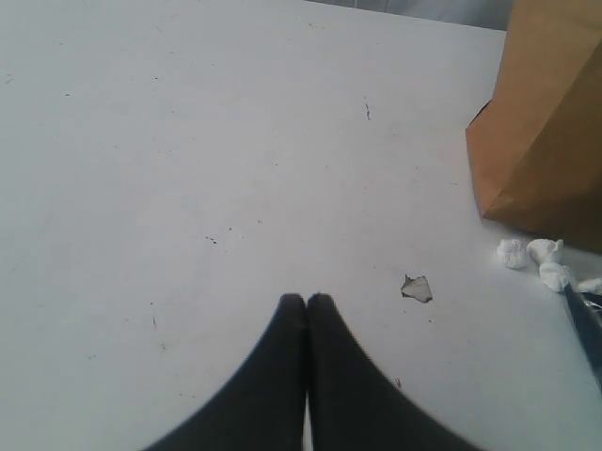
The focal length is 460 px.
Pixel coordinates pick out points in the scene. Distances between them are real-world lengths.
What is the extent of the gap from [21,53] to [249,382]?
489mm

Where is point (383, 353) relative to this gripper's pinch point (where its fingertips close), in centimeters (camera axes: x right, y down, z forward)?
(4.7, 5.5, 15.3)

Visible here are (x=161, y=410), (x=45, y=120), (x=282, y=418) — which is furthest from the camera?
(x=45, y=120)

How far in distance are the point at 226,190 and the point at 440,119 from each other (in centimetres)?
24.4

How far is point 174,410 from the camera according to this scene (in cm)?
23.5

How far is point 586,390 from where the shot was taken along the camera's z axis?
0.275 m

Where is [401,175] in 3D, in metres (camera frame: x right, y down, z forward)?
(0.087, -0.025, 0.396)

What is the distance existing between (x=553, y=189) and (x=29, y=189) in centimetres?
35.9

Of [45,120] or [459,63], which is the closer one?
[45,120]

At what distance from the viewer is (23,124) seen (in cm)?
37.6

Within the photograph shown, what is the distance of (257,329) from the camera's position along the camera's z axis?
0.272 metres

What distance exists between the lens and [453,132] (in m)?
0.459

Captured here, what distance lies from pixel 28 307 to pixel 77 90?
0.752 ft

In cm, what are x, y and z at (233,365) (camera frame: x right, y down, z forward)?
(-3.6, 8.8, 25.5)

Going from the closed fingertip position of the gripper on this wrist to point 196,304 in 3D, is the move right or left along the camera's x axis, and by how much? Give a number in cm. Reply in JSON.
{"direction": "left", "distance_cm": 6.4}

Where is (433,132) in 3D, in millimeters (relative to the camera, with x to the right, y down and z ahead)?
(130, -71, 454)

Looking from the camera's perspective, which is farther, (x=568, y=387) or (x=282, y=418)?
(x=568, y=387)

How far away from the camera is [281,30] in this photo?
0.572 metres

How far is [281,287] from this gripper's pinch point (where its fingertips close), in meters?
0.178

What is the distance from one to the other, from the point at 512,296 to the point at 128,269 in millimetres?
254

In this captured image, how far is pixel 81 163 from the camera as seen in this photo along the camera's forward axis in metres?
0.352

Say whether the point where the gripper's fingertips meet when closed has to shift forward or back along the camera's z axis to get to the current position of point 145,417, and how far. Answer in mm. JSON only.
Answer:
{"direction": "forward", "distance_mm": 111}

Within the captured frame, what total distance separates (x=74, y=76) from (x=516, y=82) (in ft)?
1.247

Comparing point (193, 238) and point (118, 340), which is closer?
point (118, 340)

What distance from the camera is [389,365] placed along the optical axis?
0.879 ft

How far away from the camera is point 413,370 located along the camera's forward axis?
0.878 feet

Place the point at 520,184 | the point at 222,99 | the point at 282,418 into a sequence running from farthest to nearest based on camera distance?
the point at 222,99 → the point at 520,184 → the point at 282,418
